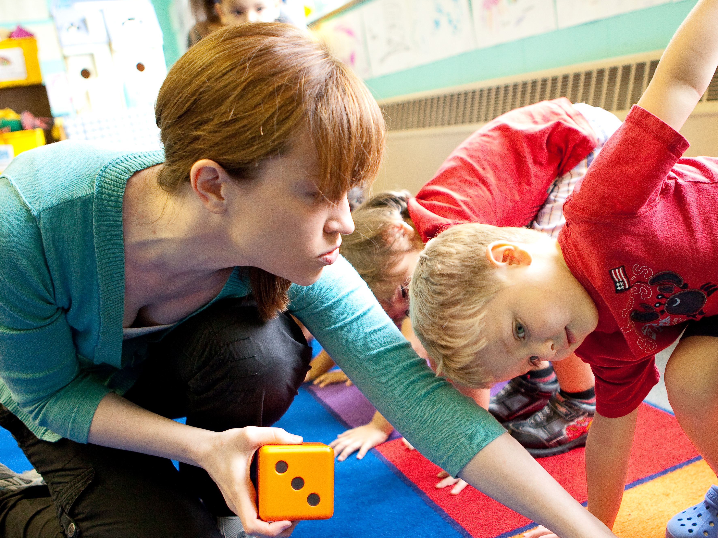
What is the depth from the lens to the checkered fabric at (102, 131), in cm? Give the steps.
Edge pixels: (64, 129), (159, 130)
True size parallel to the image plane ≈ 30.9 cm
Size in pixels = √((159 − 64)² + (130 − 129)²) = 95 px
Focal length ≈ 690 px
Distance from the camera = focal length × true size ÷ size in pixels = 690 × 30.9 ÷ 95 = 224.4 cm
